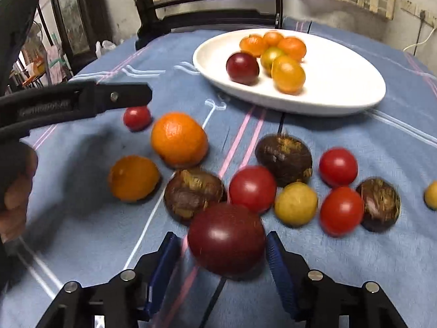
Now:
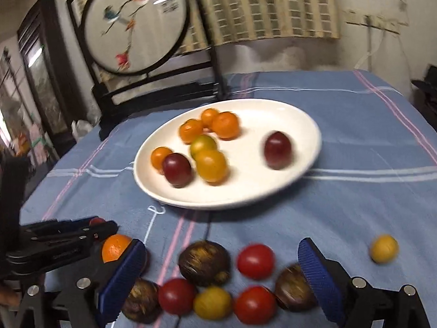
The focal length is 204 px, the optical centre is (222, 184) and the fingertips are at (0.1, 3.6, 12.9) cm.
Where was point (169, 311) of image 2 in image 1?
[247, 205]
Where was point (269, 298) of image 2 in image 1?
[360, 205]
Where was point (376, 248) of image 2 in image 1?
[431, 192]
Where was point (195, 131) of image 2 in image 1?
[260, 46]
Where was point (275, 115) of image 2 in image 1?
[345, 54]
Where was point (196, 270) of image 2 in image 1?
[287, 158]
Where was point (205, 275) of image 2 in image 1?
[296, 166]
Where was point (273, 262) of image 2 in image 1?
[356, 170]
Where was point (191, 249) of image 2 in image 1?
[276, 138]
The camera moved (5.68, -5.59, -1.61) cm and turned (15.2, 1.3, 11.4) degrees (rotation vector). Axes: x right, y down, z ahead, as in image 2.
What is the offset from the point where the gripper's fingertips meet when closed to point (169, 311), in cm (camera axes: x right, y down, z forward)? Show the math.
In image 1: (247, 205)
Lens distortion: too large to triangulate
Depth by eye: about 13.1 cm
Right of the camera: about -4.0 cm
Down from the camera: about 9.8 cm
From the fingertips = (right, down, depth) - fingertips = (-4.0, 9.8, 13.1) - (0.1, 3.6, 12.9) = (-4.1, 6.2, 0.2) cm
Would the fingertips close on that exact spot? no
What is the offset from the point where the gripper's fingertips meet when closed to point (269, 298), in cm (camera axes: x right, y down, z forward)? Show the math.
In image 1: (360, 205)
Lens distortion: too large to triangulate
Depth by eye: about 12.1 cm
Right of the camera: about 3.2 cm
Down from the camera: about 7.8 cm
From the fingertips = (right, down, depth) - fingertips = (3.2, 7.8, 12.1) - (0.1, 3.6, 12.9) = (3.1, 4.2, -0.8) cm
Would the fingertips close on that exact spot? no
